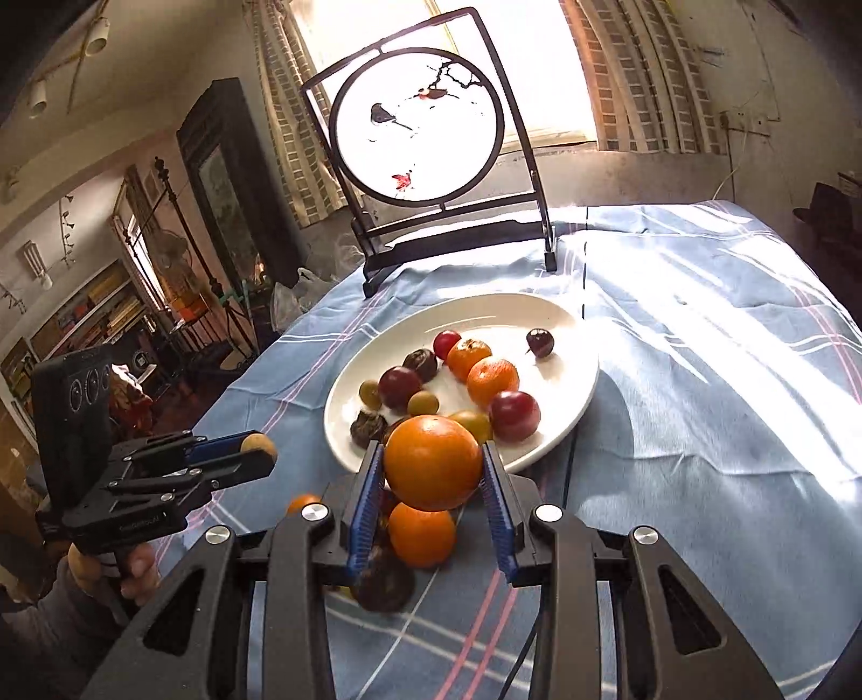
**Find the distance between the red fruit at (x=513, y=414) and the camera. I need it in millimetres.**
About 226 mm

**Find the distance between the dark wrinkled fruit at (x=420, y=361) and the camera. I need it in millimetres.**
About 333 mm

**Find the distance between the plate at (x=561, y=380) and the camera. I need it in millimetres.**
About 265 mm

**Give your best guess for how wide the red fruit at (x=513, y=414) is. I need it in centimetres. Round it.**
About 4 cm

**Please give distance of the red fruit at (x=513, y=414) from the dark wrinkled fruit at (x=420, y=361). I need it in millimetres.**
About 133 mm

